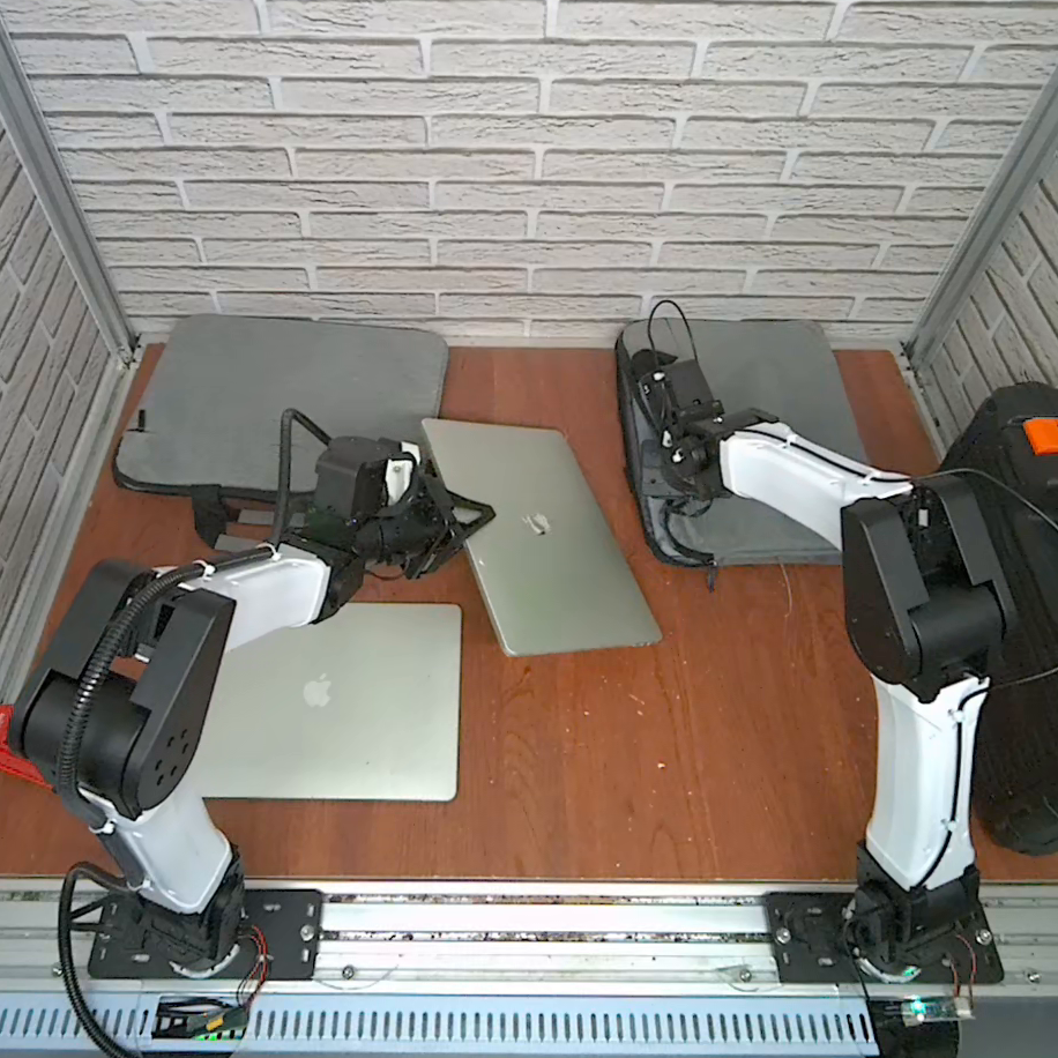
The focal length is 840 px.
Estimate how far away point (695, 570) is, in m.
0.988
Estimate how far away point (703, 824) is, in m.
0.822
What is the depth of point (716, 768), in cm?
85.8
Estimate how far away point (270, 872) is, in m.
0.795
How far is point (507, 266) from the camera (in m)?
1.175
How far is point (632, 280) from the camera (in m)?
1.191
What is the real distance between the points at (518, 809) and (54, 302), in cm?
83.8
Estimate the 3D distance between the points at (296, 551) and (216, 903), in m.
0.280
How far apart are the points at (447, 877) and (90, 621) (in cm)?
46.6
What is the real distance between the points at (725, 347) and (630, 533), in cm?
35.0
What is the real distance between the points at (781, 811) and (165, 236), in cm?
101.2
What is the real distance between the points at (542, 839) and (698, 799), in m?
0.162
